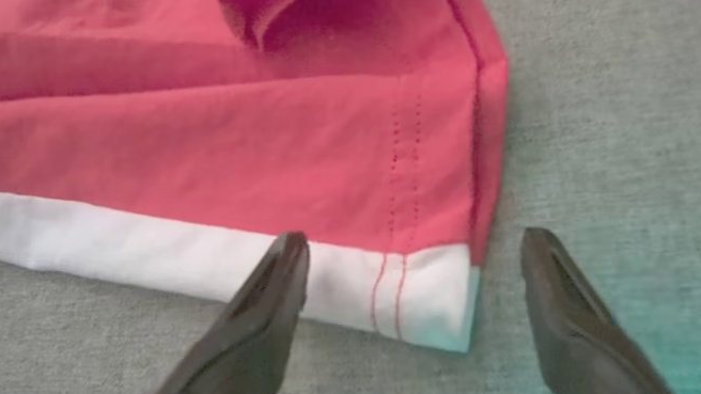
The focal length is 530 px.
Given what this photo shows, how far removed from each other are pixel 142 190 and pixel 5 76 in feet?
0.204

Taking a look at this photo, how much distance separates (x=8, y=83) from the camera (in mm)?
165

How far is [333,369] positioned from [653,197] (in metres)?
0.075

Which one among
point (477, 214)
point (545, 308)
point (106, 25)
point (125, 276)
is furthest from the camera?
point (106, 25)

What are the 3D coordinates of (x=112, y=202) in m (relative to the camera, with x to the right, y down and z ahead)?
(-0.062, 0.001, 0.146)

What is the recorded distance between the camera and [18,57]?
16.0 centimetres

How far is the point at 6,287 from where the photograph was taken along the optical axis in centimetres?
16.0

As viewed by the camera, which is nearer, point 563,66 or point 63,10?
point 563,66

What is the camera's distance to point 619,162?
4.24 inches

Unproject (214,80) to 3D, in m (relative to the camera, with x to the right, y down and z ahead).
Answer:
(-0.037, -0.032, 0.148)

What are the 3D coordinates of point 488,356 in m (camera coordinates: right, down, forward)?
(0.027, 0.031, 0.099)

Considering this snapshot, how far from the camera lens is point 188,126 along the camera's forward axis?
0.138 metres

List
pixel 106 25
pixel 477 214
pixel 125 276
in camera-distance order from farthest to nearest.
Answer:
pixel 106 25 > pixel 125 276 > pixel 477 214

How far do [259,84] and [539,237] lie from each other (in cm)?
7.8

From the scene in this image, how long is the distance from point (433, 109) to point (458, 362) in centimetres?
5.5

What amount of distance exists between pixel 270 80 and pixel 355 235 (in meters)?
0.047

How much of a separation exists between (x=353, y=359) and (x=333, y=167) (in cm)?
4.3

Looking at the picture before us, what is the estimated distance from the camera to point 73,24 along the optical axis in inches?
6.35

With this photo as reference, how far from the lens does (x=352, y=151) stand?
123 millimetres

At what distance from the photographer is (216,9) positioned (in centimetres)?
16.2

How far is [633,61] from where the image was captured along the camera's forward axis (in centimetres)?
11.9

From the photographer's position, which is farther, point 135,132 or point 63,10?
point 63,10

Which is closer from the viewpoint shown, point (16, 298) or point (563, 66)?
point (563, 66)
